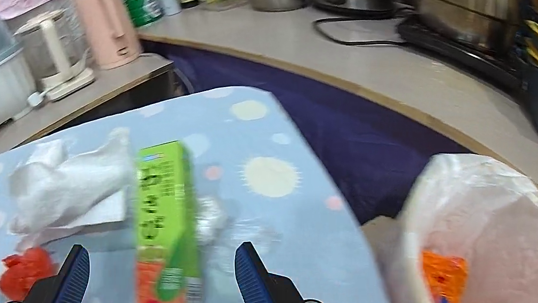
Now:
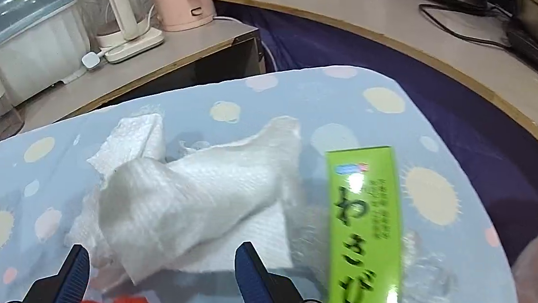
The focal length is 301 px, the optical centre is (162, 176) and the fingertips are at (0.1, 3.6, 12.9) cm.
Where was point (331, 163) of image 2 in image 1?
[142, 155]
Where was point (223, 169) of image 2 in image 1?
[86, 168]
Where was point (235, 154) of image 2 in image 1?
[97, 158]
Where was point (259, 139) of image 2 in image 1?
[109, 147]
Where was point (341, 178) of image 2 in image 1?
[146, 163]
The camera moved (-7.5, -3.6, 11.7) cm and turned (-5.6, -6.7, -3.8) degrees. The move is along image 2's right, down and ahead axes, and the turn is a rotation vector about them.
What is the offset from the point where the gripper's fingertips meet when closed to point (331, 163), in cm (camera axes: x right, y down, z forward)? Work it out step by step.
Same point in image 1: (142, 155)
Lens distortion: too large to triangulate
Depth by eye ≈ 14.0 cm
Right of the camera ≈ 8.9 cm
Down from the camera ≈ -0.7 cm
From the fingertips = (right, down, depth) - fingertips = (8.9, -0.7, 14.0) - (0.1, 3.6, 12.9) = (8.8, -4.3, 1.1) cm
Between the fingers? no
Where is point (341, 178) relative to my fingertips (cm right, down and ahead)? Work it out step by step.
Same point in image 1: (146, 163)
Lens distortion: too large to triangulate
Depth by eye ≈ 13.5 cm
Right of the camera ≈ 9.2 cm
Down from the camera ≈ 0.1 cm
From the fingertips = (right, down, depth) - fingertips = (9.2, 0.1, 13.5) - (0.1, 3.6, 12.9) = (9.1, -3.5, 0.6) cm
Between the fingers? no
